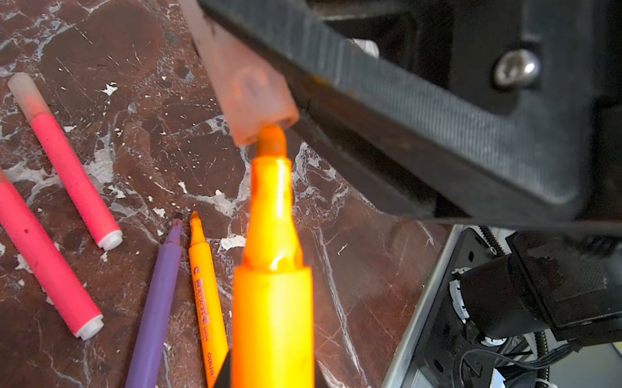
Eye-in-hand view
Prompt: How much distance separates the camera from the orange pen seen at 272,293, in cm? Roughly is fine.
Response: Roughly 6 cm.

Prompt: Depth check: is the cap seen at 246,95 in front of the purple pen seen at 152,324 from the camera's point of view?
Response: Yep

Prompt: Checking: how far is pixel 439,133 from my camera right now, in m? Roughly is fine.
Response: Close to 0.06 m.

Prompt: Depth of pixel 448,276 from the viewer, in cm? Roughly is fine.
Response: 37 cm from the camera.

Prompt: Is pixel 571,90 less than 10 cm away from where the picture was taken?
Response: Yep

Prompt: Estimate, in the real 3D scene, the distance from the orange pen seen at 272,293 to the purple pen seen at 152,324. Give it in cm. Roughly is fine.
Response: Close to 17 cm.

